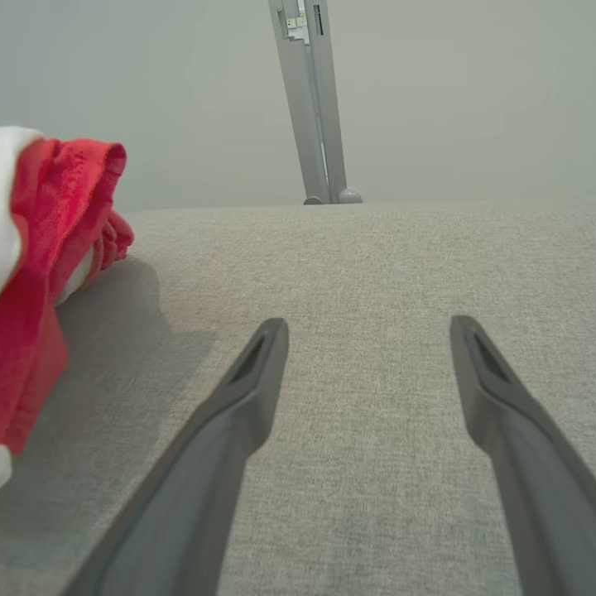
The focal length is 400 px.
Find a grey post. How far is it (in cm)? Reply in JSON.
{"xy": [314, 99], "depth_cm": 55.8}
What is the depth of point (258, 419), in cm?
8.5
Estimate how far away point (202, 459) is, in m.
0.070
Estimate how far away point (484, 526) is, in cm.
14.6
